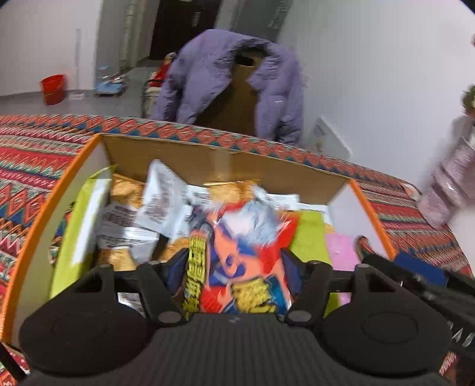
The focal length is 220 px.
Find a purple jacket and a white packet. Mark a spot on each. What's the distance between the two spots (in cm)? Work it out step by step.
Purple jacket: pixel (200, 73), depth ≈ 82.4 cm
White packet: pixel (164, 192), depth ≈ 21.5 cm
Difference in the image plane ≈ 52.7 cm
Depth difference = 82.4 - 21.5 = 60.9 cm
Straight-line distance = √(difference in the image plane² + depth difference²) = √(52.7² + 60.9²) = 80.5 cm
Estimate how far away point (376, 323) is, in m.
0.047
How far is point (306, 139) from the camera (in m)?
1.381
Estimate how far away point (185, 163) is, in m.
0.243
